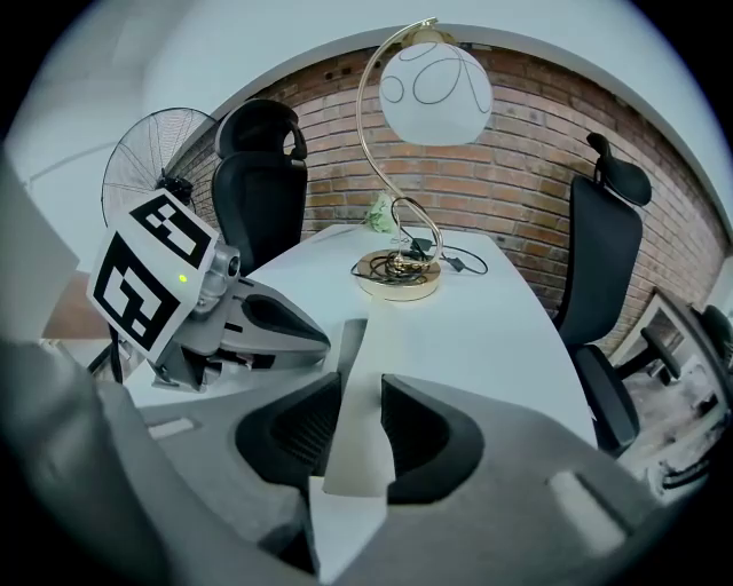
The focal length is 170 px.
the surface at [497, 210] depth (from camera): 51.2cm
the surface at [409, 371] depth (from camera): 17.0cm
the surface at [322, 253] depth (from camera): 44.2cm
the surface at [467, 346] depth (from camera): 18.9cm
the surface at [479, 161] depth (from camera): 45.3cm
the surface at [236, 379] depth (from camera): 16.2cm
